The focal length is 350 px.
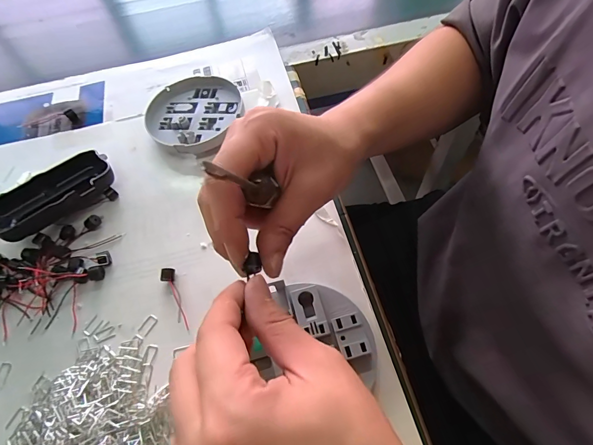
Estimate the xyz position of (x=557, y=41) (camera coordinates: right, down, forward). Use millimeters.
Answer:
(158, -110, 213)

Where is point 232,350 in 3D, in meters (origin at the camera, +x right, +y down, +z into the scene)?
(-0.026, 0.053, 0.145)

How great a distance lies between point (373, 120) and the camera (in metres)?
0.256

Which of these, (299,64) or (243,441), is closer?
(243,441)

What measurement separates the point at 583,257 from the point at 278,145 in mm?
190

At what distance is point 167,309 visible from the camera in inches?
11.47

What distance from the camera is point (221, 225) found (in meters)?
0.191

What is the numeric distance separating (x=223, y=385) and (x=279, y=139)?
0.421ft

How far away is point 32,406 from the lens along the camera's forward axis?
25.5cm

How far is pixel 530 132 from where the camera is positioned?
0.785 ft

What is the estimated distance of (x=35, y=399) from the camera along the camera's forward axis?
259 millimetres

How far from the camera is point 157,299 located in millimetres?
295

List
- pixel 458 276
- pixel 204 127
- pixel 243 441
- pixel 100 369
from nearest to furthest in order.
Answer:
pixel 243 441, pixel 100 369, pixel 458 276, pixel 204 127

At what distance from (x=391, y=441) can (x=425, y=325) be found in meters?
0.285

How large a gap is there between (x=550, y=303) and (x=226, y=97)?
0.348 metres

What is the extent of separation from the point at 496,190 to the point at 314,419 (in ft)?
0.760

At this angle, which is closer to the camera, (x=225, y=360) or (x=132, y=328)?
(x=225, y=360)

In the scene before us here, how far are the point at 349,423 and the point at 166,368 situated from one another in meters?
0.179

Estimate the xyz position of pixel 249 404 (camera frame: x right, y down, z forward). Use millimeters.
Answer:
(-17, 65, 126)

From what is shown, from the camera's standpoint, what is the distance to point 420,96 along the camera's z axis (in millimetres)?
287

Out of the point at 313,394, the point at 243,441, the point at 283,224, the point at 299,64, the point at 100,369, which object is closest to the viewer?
the point at 243,441

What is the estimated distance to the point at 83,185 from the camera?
0.354 meters

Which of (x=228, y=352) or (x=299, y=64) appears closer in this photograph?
(x=228, y=352)
